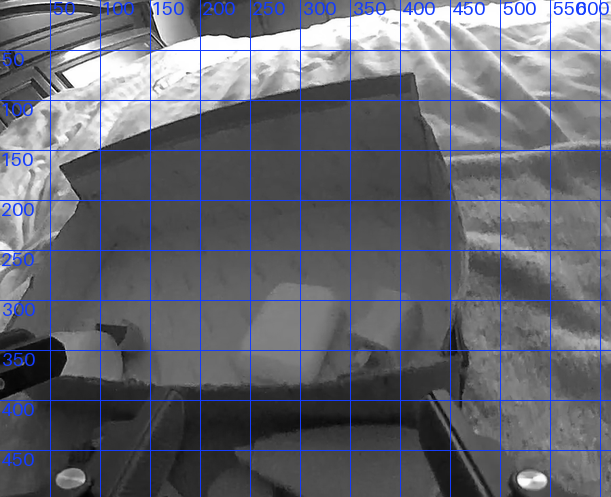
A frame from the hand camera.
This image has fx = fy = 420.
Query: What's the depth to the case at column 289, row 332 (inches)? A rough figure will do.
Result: 8 in
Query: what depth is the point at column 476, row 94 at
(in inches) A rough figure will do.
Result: 14 in
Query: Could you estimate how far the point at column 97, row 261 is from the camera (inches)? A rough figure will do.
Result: 13 in
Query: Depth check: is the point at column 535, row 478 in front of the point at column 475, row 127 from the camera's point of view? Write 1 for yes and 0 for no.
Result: 1
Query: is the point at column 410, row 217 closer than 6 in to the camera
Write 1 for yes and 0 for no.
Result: 0
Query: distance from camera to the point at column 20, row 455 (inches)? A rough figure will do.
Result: 8 in
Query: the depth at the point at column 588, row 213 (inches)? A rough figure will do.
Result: 9 in
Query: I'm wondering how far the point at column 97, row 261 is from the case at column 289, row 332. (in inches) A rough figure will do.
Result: 9 in
